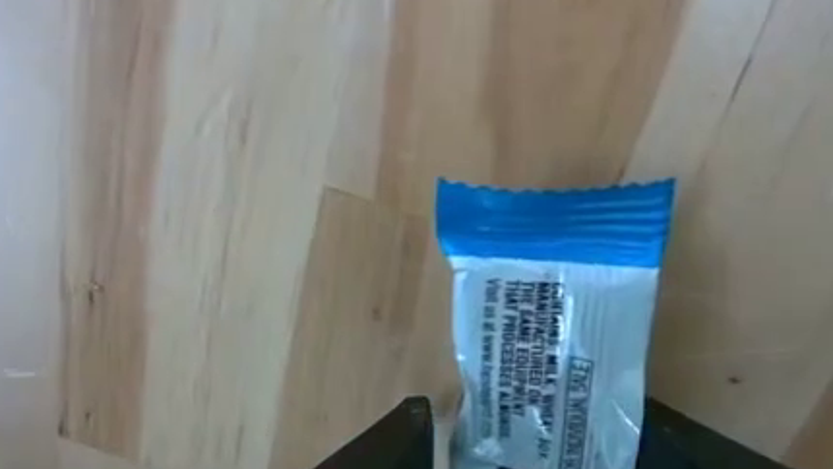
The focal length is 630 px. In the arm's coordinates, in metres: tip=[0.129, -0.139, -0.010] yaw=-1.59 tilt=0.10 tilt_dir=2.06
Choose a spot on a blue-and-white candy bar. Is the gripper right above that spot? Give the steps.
Blue-and-white candy bar: pixel (551, 425)
Going straight down, the gripper lands at: (532, 423)
Gap right in the picture ≈ 0.003 m
Gap up in the picture ≈ 0.008 m
Picture right, in the arm's axes = (cos(yaw), sin(yaw)) = (cos(-1.59), sin(-1.59)) = (-0.019, -1.000)
Picture up, in the arm's axes = (-sin(yaw), cos(yaw)) = (1.000, -0.019)
Move = gap right × picture right + gap up × picture up = 0.003 × (-0.019, -1.000) + 0.008 × (1.000, -0.019) = (0.008, -0.003) m
Target = tip + move = (0.129, -0.139) + (0.008, -0.003) = (0.137, -0.142) m
Length of the move = √(0.008² + (-0.003)²) = 0.009 m
Lined up (within 0.02 m)? 0.009 < 0.02, so yes
